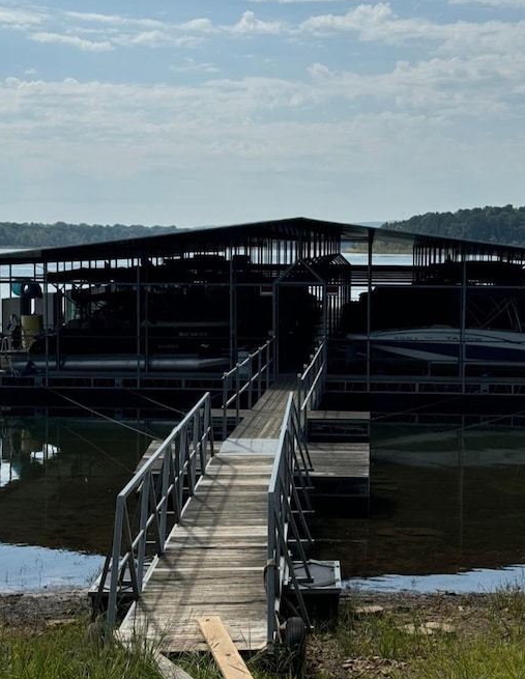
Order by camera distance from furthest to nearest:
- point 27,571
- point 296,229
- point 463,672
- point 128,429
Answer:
point 296,229 > point 128,429 > point 27,571 > point 463,672

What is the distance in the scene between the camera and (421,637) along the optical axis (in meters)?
9.19

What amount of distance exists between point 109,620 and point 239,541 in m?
2.29

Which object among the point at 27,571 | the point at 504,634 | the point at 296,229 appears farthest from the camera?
the point at 296,229

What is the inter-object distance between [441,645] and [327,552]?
177 inches

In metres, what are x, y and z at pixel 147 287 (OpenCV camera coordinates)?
(-2.55, -1.15, 25.22)

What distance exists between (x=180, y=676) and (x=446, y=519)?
28.7 feet

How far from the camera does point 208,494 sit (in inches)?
478

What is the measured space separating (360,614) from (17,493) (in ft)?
27.4

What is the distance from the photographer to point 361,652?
8.59 m

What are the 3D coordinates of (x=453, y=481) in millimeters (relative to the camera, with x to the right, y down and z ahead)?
(2947, 2194, 17656)

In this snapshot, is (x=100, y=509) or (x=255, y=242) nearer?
(x=100, y=509)

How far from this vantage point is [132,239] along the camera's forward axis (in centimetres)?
2397

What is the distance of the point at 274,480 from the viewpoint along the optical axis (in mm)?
9524

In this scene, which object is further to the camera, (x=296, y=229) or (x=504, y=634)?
(x=296, y=229)

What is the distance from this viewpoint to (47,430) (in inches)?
901

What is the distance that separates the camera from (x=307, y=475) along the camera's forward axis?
14210 millimetres

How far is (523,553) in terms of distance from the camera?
13.3 meters

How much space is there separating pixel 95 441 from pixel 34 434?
1.80 metres

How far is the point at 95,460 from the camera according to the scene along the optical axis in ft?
64.0

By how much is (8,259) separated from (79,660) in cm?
2057

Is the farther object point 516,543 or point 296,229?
point 296,229

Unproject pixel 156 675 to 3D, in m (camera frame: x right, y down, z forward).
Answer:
(-0.62, 1.96, 6.69)
